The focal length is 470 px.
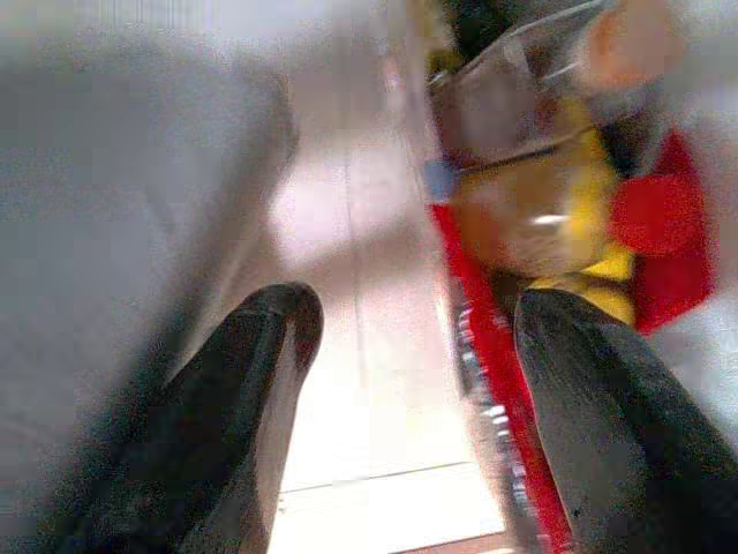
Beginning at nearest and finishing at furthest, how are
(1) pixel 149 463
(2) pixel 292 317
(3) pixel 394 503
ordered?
(1) pixel 149 463
(2) pixel 292 317
(3) pixel 394 503

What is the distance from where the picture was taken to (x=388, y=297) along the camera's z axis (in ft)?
1.899

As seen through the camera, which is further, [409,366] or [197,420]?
[409,366]

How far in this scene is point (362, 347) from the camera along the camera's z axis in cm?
56.7

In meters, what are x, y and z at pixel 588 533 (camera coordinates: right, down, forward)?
(0.033, 0.039, 0.070)

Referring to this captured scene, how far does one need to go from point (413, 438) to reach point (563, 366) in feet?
1.636

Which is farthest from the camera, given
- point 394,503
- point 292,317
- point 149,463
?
point 394,503

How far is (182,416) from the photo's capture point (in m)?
0.061

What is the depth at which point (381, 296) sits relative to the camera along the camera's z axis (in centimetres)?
57.9

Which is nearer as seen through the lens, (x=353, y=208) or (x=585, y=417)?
(x=585, y=417)

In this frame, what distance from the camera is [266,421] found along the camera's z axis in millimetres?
65

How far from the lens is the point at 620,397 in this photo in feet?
0.207

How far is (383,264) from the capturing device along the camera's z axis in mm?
584

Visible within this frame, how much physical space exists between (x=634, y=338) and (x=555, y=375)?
0.049 ft

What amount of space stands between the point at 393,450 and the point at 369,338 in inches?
5.20

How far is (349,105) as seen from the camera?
0.572 metres

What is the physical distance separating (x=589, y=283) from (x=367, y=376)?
1.077ft

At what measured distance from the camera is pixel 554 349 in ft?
0.265

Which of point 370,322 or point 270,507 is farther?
point 370,322

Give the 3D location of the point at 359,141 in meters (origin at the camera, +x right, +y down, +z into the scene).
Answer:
(-0.012, -0.161, 0.578)

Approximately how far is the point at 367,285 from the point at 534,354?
0.492 m

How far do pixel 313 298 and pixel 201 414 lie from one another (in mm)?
39

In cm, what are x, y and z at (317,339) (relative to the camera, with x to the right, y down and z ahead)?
(-1.1, 1.5, 10.1)
